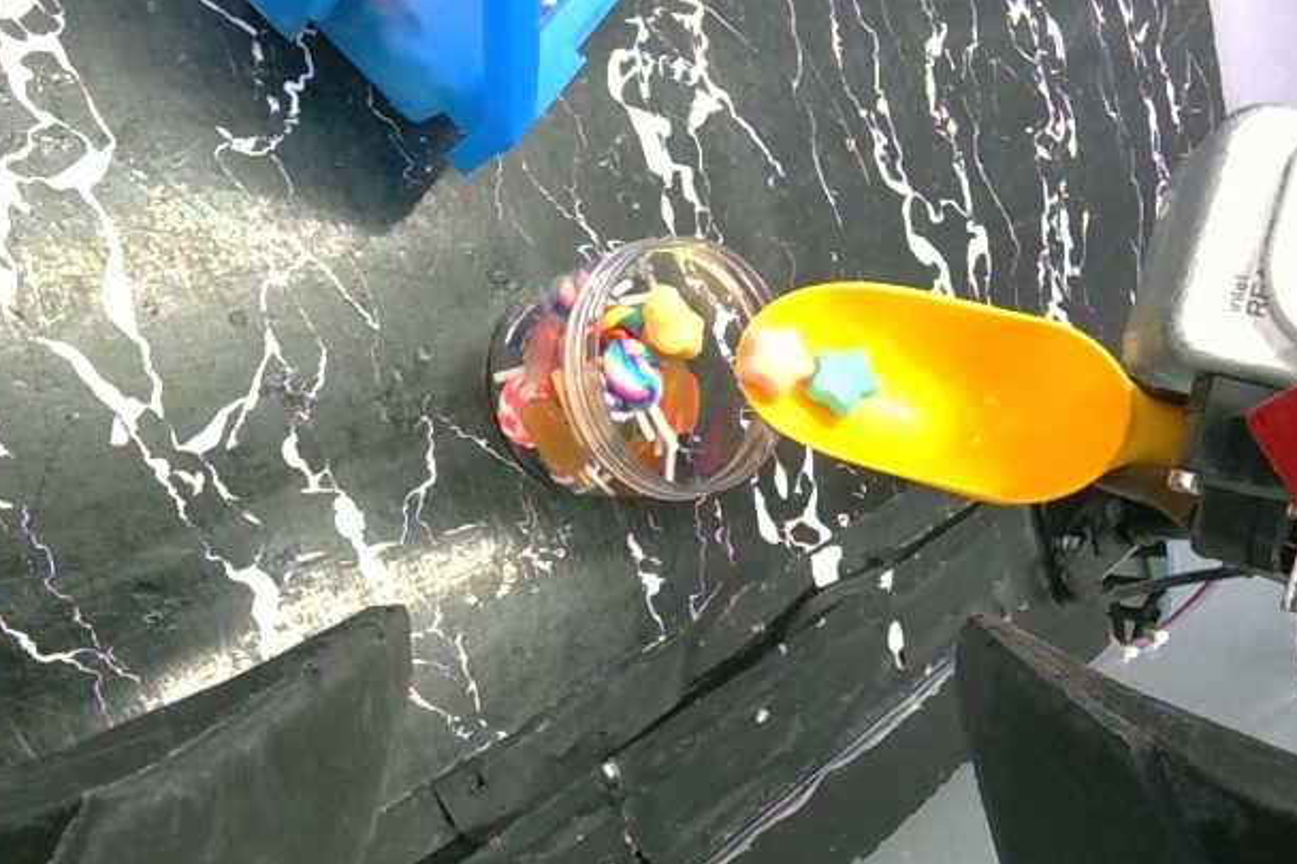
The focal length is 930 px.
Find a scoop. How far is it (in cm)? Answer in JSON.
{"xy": [1007, 412], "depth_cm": 30.4}
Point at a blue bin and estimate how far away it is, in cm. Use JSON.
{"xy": [474, 60], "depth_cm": 24.8}
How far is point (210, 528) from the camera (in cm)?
26.2
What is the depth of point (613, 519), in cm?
34.6
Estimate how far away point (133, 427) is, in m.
0.25
